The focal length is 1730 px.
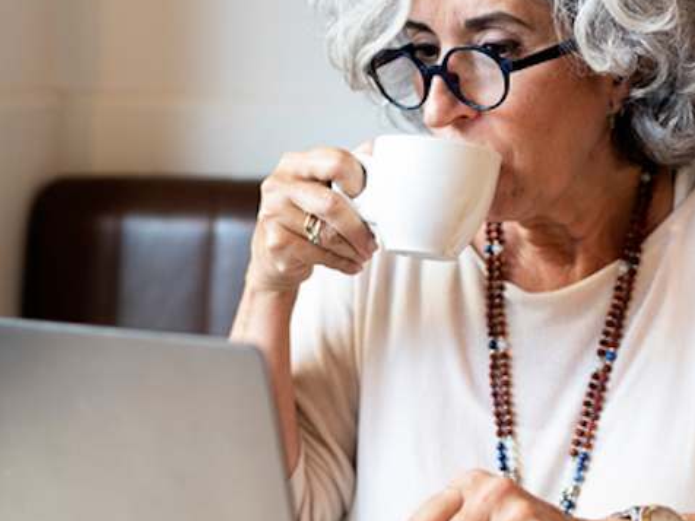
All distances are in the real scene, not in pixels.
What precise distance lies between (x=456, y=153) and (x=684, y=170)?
40cm

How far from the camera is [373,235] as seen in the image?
1417 millimetres

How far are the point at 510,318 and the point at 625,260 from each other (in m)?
0.11

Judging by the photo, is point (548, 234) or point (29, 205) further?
point (29, 205)

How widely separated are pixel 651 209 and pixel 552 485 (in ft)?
0.90

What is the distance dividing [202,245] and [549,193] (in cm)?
67

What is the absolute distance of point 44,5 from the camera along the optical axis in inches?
88.2

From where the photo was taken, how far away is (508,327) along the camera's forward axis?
61.1 inches

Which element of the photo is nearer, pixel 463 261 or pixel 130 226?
pixel 463 261

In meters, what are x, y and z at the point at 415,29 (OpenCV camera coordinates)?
(0.06, -0.20, 1.51)

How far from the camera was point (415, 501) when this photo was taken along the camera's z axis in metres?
1.52

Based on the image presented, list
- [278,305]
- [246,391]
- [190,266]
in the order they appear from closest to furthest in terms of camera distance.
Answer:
[246,391]
[278,305]
[190,266]

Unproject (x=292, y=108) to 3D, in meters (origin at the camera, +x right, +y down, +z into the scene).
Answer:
(-0.07, -0.19, 2.20)

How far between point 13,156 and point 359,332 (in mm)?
715

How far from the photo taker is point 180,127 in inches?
88.6

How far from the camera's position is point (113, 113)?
227 cm

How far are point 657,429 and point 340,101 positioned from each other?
2.75 ft

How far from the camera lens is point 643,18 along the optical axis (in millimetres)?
1458

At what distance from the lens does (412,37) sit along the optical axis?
4.96ft

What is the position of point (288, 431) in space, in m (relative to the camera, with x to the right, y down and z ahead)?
(-0.05, 0.15, 1.50)

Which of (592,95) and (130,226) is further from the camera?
(130,226)

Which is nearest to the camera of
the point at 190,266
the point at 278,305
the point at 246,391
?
the point at 246,391

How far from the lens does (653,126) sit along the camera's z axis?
152cm
